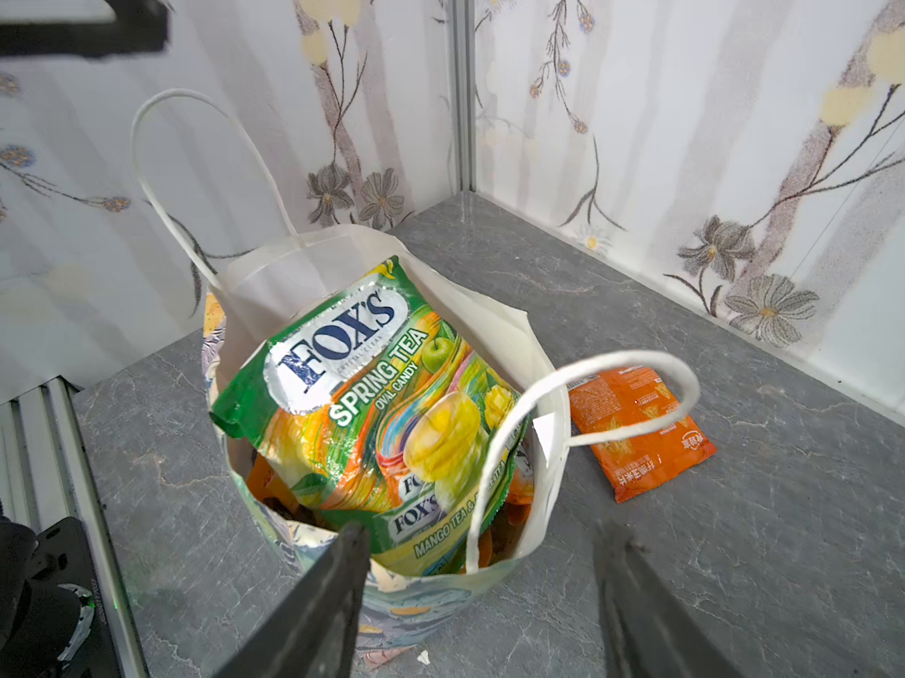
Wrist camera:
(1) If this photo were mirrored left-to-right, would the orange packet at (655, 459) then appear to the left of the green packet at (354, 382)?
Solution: yes
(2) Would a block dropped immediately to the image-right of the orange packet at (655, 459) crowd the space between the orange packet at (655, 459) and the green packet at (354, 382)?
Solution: no
